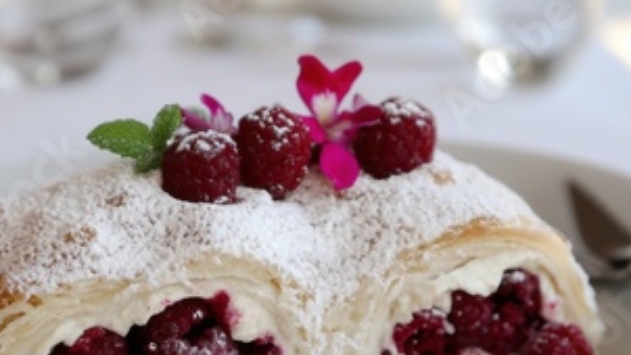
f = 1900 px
The depth at the pastry seen at 228,293 is 0.424 m.
The real-world width of the fresh raspberry on top seen at 274,149 is close to 0.017 m.
